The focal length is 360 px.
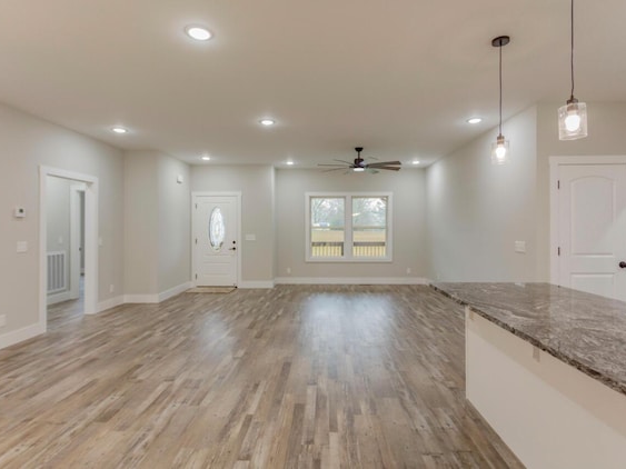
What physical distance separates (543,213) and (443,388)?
7.92ft

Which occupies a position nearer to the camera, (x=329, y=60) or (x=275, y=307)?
(x=329, y=60)

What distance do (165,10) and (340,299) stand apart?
542 centimetres

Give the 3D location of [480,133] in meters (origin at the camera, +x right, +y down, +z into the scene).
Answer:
(2.53, -1.52, 5.37)

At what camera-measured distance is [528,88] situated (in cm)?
363

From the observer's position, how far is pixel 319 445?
219 cm

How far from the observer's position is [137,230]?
253 inches

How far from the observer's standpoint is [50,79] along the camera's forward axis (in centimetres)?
339

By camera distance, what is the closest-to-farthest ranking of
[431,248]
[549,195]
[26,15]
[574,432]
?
[574,432] < [26,15] < [549,195] < [431,248]

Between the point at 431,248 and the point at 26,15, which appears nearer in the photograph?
the point at 26,15

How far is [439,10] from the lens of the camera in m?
2.36

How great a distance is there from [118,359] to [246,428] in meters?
2.02

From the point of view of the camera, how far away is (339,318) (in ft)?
17.5

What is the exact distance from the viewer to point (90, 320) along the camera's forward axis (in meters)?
5.22

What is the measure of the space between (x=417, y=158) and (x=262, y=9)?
217 inches

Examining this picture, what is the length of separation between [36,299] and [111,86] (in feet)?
9.53

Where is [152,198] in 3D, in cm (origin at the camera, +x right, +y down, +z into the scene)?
(-292, -66, 646)

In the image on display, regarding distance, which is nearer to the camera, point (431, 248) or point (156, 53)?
point (156, 53)

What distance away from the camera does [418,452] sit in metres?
2.12

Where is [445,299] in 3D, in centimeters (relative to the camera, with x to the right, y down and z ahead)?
(248, 122, 669)

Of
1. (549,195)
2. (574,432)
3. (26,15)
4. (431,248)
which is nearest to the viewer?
(574,432)

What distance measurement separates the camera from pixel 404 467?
6.53ft

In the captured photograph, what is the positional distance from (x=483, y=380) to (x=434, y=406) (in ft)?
1.41
